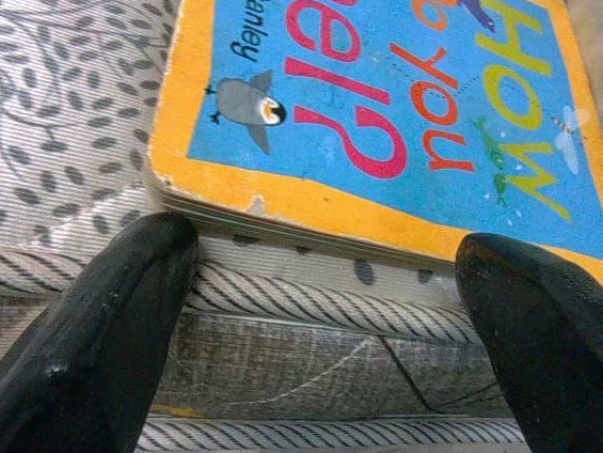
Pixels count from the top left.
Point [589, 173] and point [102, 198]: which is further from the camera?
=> point [589, 173]
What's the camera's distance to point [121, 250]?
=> 7.3 cm
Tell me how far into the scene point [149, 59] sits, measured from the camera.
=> 11.2 cm
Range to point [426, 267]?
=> 11.9 cm
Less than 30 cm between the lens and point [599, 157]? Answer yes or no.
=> yes
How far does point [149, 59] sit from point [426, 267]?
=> 9.2 cm
